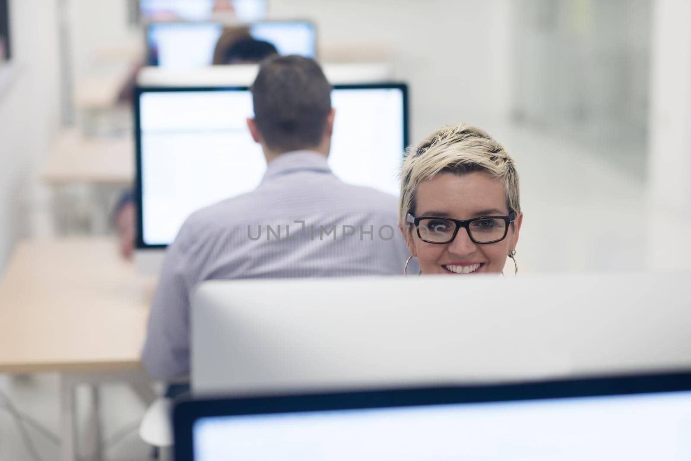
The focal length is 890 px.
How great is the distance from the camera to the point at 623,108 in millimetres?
6684

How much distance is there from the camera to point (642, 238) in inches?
188

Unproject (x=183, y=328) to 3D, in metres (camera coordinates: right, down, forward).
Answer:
(-0.30, 0.18, 1.63)

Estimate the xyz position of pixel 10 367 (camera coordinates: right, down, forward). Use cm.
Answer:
(-64, 26, 171)

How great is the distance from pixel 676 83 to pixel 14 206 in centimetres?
369

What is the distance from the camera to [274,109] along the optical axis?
5.88 ft

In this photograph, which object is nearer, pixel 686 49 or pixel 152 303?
pixel 152 303

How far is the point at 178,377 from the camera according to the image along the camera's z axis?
1699 mm

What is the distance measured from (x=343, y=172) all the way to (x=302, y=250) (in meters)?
0.52

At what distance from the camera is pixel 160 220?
6.75 feet

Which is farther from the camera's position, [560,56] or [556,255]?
[560,56]

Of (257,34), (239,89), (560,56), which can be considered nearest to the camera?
(239,89)

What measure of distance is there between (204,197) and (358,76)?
1.62 ft

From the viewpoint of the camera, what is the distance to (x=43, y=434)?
2.72 meters

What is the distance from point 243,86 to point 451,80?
285 inches

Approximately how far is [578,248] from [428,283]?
4.00 meters

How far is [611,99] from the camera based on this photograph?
690 centimetres

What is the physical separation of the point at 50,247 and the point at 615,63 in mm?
5305

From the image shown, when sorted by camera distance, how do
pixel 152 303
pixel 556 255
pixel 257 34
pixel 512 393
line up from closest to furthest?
pixel 512 393 < pixel 152 303 < pixel 257 34 < pixel 556 255

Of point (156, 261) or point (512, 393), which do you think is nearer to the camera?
point (512, 393)

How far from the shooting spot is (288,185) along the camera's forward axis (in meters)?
1.64

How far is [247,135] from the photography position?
2018 mm

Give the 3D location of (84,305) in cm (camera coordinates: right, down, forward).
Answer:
(-59, 17, 203)
